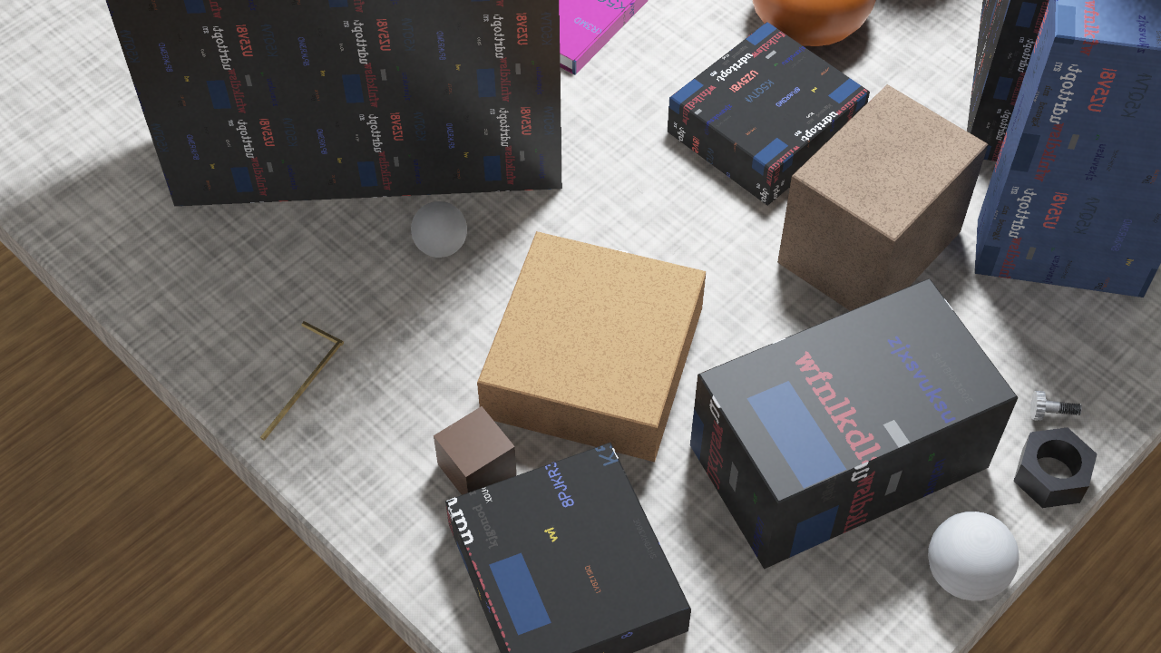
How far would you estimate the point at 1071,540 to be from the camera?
149.2cm

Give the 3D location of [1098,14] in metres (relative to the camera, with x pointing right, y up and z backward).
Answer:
(0.225, 0.135, -0.705)

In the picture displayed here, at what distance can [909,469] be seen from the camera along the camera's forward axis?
73.2 centimetres

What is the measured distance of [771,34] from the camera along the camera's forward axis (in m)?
0.898

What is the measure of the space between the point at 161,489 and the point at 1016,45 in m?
0.983

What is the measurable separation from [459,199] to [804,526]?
26.9 cm

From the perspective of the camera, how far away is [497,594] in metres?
0.713

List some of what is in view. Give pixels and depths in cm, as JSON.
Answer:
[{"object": "hex key", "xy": [308, 379], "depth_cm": 80.3}, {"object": "block", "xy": [474, 453], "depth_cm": 75.2}]

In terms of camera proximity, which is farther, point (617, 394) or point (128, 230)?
point (128, 230)

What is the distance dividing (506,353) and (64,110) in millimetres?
315

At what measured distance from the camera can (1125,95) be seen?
0.719 m

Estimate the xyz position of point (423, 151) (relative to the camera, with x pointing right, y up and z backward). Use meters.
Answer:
(-0.082, 0.091, -0.841)

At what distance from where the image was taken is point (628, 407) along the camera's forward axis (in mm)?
758

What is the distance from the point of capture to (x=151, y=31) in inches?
29.91

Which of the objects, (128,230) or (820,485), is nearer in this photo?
(820,485)

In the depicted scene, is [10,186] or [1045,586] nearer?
[10,186]

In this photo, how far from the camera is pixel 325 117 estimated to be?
81.6 cm

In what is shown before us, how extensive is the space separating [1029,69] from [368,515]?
0.374 meters
